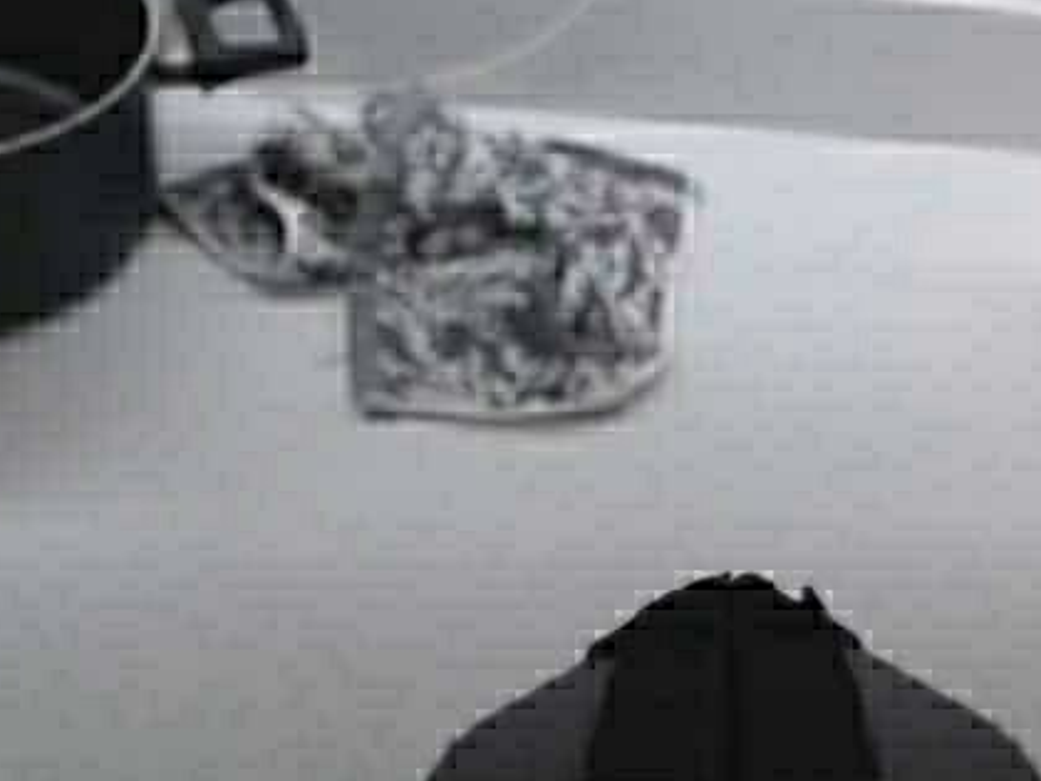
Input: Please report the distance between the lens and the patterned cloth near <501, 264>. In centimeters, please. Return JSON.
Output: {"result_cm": 74.3}
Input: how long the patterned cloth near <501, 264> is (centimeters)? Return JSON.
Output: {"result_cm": 24.0}
